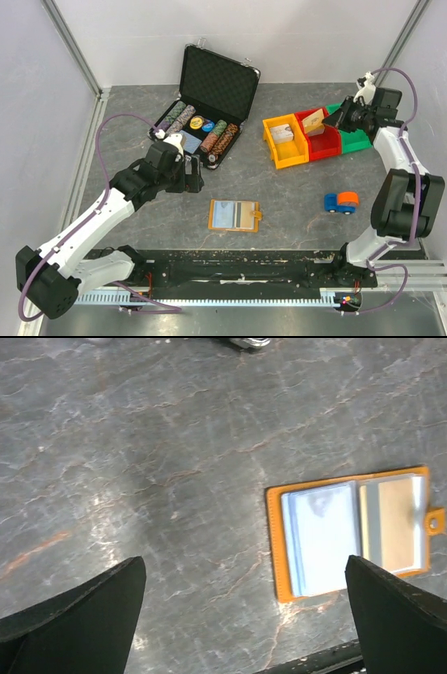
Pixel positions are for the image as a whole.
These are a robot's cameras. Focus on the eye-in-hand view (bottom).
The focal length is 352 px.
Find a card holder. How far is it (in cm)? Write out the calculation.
Position in the image: (274, 541)
Edges: (270, 546), (446, 520)
Size in pixels = sqrt((446 - 270)^2 + (546 - 520)^2) = 178 px
Real size: about 16.8 cm
Distance = focal length * real size / size in pixels = 352 * 16.8 / 178 = 33.2 cm
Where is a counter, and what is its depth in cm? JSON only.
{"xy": [103, 448], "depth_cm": 26.1}
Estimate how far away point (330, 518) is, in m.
0.306
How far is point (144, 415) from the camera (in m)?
0.265
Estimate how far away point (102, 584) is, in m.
0.109
